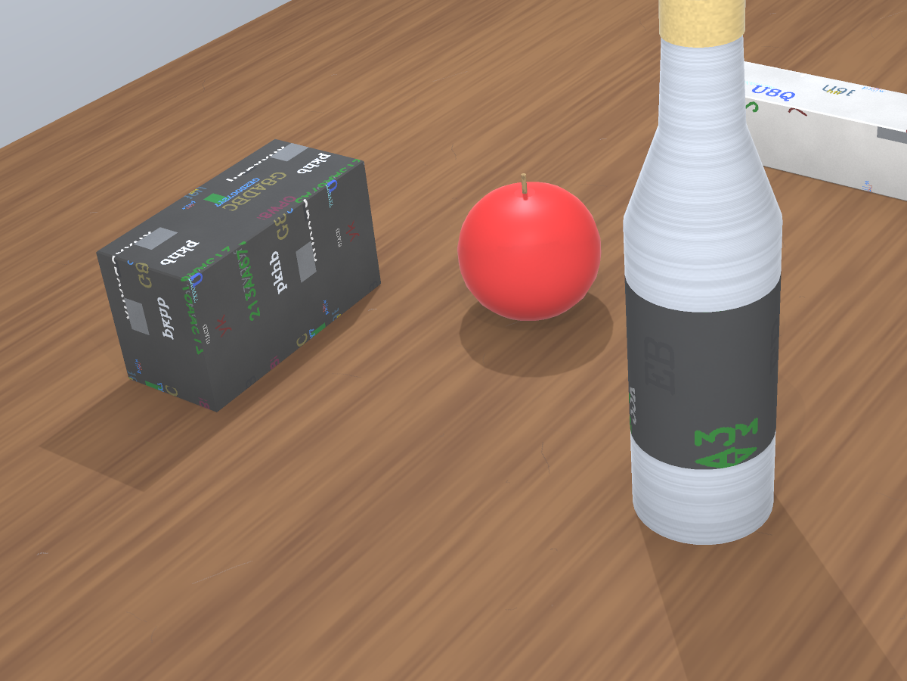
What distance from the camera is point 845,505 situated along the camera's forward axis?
0.635 meters

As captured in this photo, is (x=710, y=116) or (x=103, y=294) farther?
(x=103, y=294)

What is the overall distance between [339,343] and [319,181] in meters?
0.084

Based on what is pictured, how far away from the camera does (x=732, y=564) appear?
24.08 inches

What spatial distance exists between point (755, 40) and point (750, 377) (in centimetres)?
52.8

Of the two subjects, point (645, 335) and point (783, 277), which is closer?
point (645, 335)

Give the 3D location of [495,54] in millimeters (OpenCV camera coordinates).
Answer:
(30, -204, 1071)

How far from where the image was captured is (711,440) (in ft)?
1.943

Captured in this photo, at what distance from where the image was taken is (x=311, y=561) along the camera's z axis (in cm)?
63.7

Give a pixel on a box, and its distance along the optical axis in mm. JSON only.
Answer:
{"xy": [241, 272], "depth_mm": 721}

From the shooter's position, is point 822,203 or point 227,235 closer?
point 227,235

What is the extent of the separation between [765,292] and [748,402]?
0.048 metres

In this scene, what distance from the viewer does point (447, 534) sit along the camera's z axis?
64.3 centimetres

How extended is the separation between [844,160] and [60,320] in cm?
44.9

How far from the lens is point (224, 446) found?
27.99 inches

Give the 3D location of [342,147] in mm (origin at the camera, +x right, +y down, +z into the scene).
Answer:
(-72, -125, 968)

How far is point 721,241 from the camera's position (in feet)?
1.787

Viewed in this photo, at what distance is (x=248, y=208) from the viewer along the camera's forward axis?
2.445 feet
